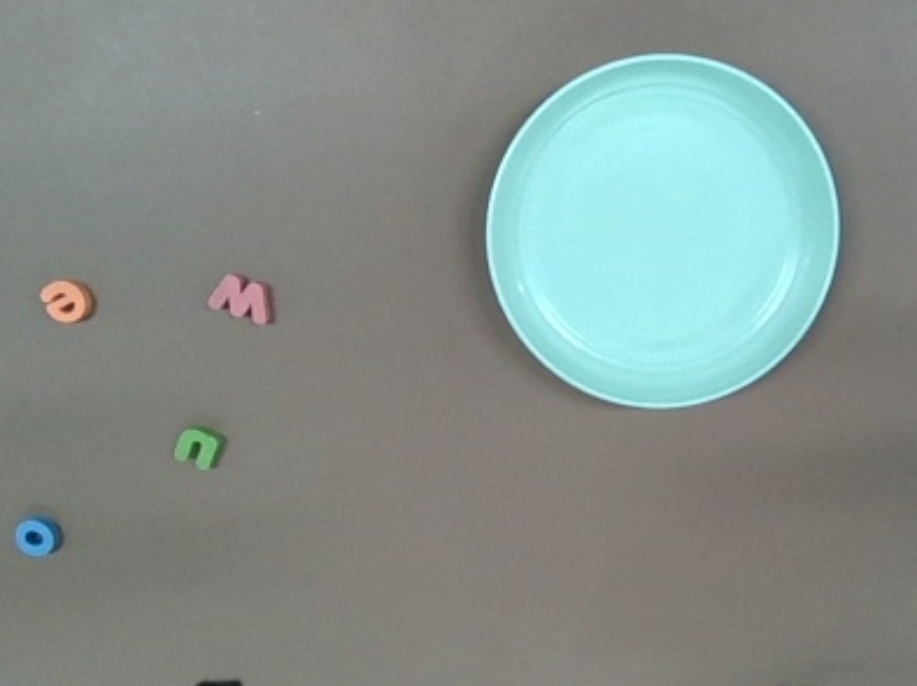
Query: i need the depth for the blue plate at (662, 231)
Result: 0.528 m.
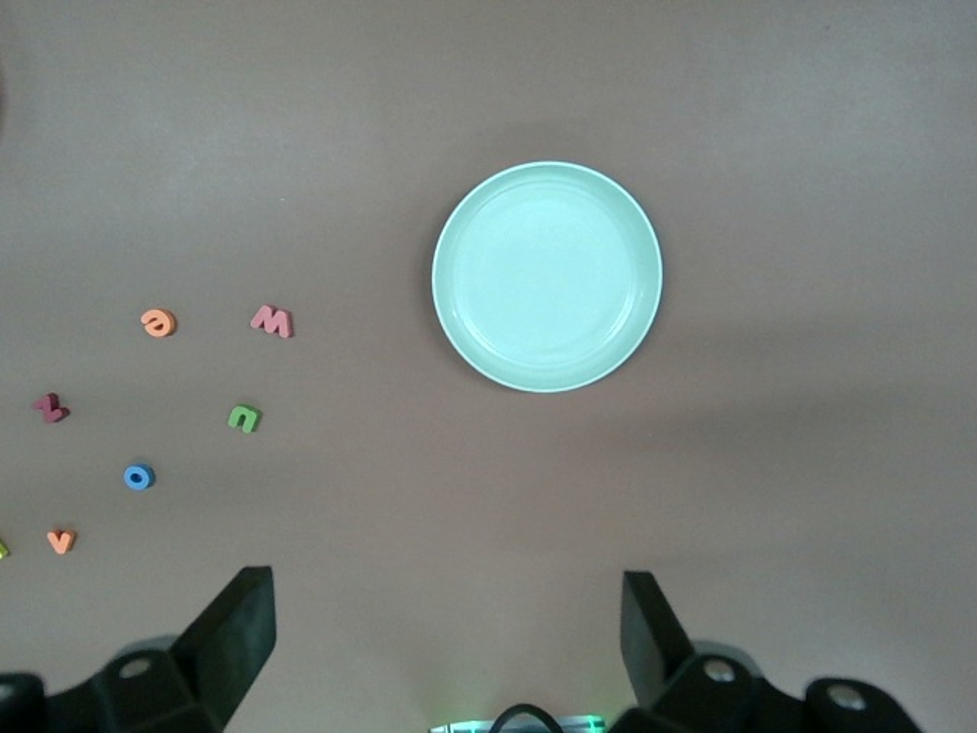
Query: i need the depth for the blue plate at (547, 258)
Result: 0.527 m.
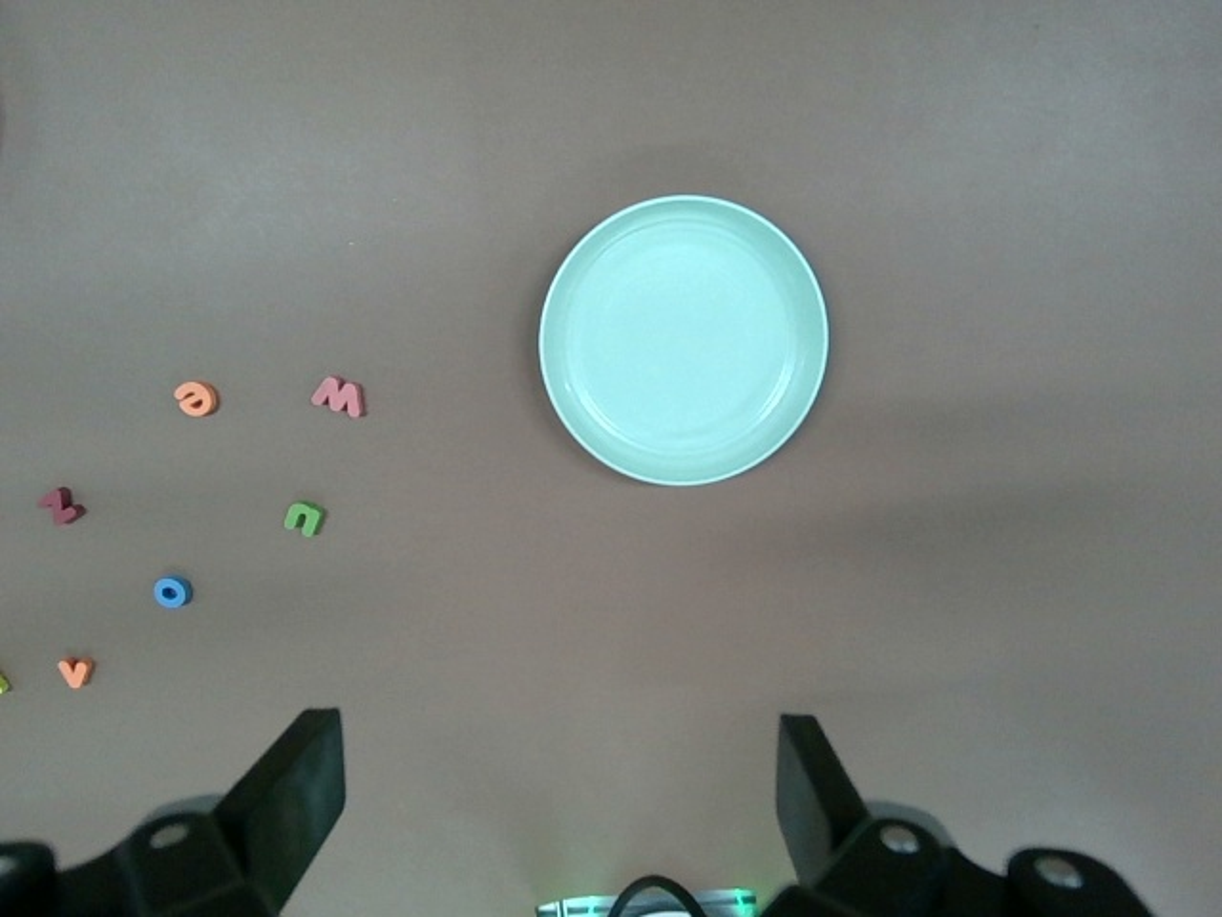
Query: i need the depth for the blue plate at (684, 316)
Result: 0.525 m.
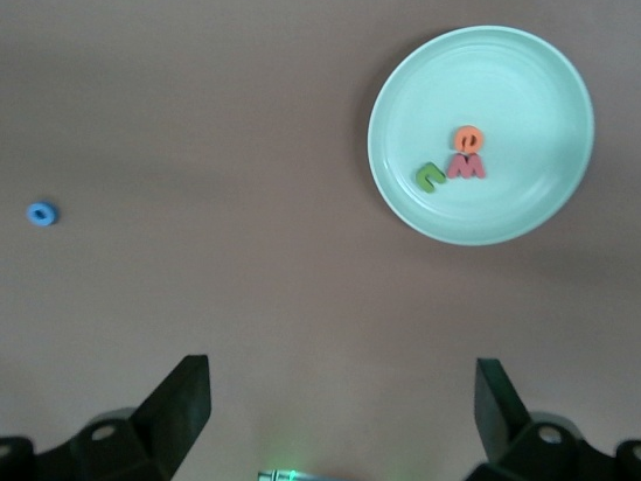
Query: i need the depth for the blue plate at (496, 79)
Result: 0.400 m.
